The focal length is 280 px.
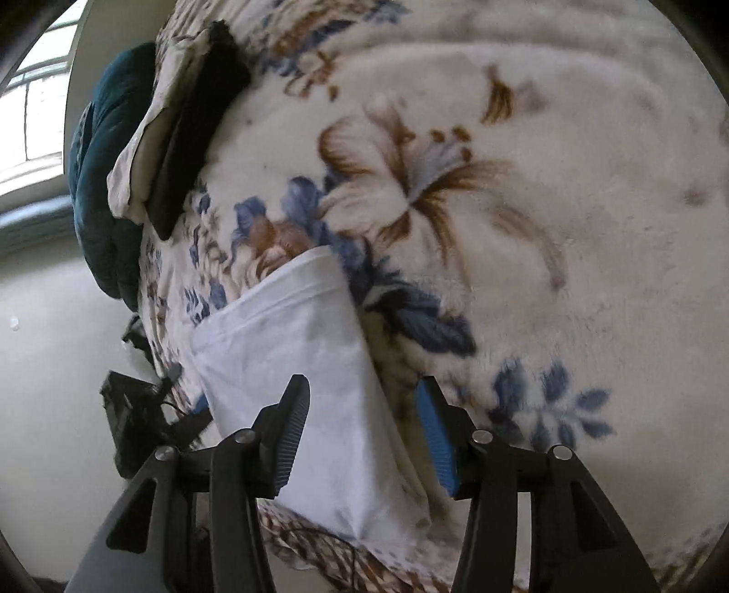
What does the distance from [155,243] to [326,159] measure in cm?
50.5

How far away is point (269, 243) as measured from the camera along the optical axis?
214mm

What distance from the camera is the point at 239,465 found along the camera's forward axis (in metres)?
0.062

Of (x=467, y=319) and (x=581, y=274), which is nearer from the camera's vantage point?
(x=581, y=274)

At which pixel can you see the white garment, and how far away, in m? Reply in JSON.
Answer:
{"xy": [315, 365], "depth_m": 0.160}

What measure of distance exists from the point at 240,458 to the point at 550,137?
166 mm

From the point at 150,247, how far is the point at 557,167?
2.316ft

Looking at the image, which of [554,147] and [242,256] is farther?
[242,256]

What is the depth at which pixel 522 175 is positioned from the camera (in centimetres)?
9.9

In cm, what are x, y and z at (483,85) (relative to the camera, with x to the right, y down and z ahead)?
(5.8, -10.8, 9.5)

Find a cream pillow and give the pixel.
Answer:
(136, 168)

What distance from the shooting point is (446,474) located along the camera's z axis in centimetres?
7.3

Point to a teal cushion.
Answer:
(100,192)

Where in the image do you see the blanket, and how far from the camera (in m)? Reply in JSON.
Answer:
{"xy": [546, 192], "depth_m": 0.094}

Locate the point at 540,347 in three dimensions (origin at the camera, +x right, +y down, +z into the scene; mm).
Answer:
(81, 19, 110)

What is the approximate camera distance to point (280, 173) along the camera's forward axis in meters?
0.193

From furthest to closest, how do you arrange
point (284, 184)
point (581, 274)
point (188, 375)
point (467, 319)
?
point (188, 375), point (284, 184), point (467, 319), point (581, 274)

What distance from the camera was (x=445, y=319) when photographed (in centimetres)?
13.8

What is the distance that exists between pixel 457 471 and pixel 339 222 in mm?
147

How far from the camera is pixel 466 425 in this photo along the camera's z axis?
0.277 ft

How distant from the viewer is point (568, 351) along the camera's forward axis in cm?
10.1
